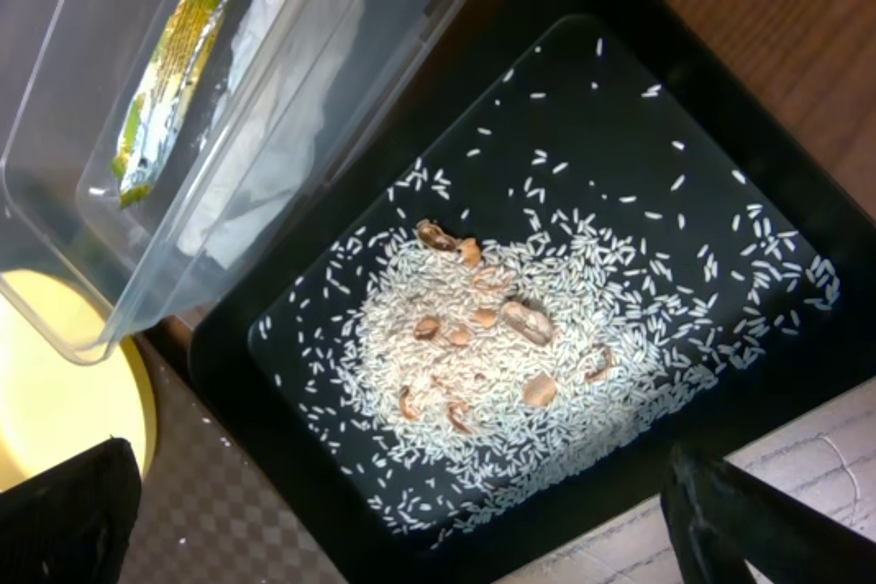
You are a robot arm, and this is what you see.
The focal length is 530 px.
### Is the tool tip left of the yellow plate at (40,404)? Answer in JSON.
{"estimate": false}

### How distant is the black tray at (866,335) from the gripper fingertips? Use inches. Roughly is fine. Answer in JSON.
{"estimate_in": 8}

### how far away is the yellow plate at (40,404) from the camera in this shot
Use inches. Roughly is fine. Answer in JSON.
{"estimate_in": 15}

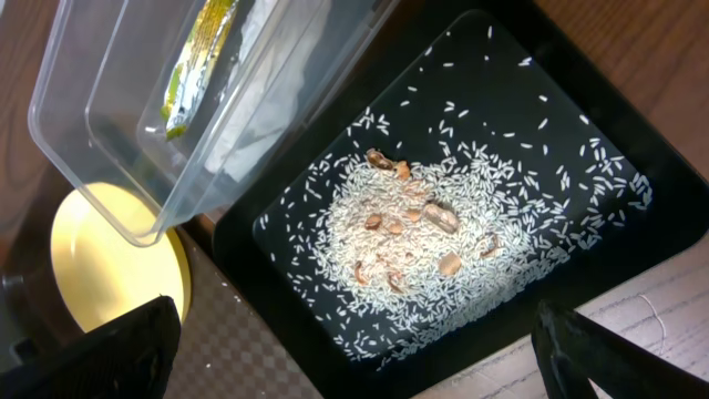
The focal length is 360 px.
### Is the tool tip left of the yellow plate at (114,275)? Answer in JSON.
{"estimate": false}

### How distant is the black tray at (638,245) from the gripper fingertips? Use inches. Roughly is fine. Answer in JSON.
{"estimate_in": 8}

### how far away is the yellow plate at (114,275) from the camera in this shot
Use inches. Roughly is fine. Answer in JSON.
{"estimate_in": 15}

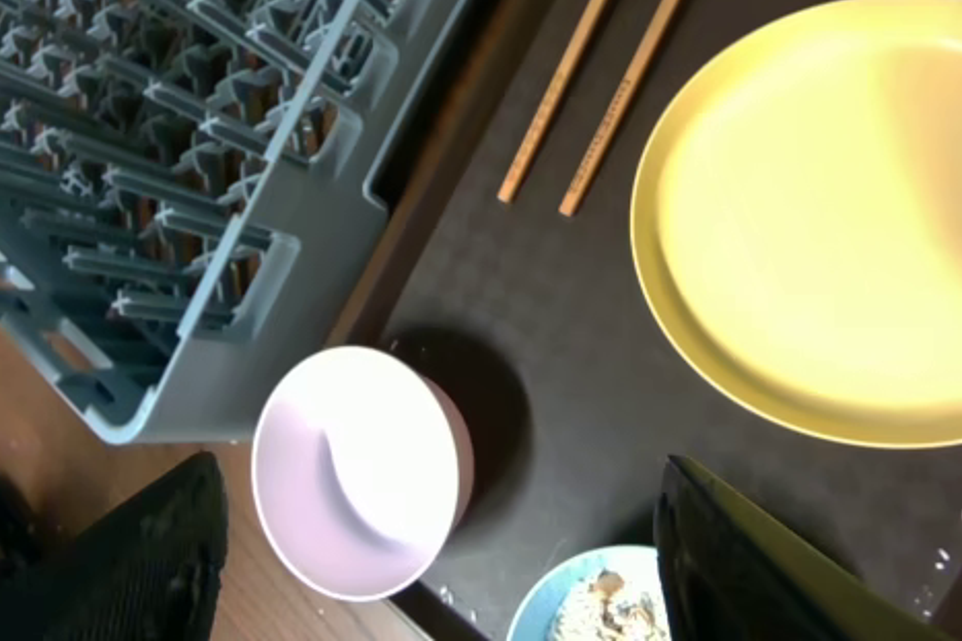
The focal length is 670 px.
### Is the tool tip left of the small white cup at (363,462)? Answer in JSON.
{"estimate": false}

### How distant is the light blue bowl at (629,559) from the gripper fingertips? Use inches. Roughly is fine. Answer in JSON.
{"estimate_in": 9}

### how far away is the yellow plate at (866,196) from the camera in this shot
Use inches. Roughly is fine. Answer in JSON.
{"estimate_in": 11}

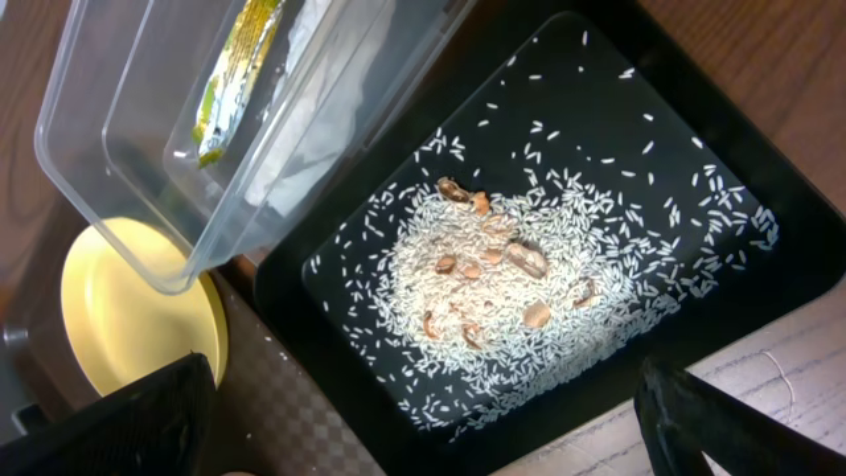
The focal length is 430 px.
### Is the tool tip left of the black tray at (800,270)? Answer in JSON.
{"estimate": true}

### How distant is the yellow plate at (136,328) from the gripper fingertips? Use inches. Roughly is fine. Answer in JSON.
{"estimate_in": 15}

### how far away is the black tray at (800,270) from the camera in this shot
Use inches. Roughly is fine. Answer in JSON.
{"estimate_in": 8}

